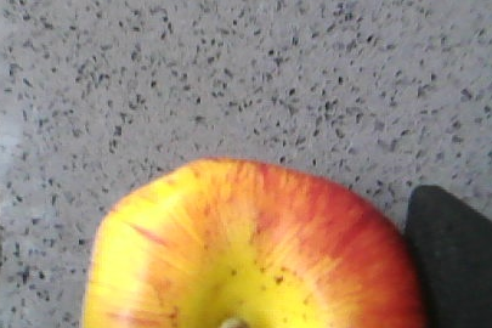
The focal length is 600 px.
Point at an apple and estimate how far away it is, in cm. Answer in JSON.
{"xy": [241, 272], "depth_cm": 10.4}
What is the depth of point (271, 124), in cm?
17.9
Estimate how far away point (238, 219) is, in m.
0.108
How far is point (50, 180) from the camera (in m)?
0.177
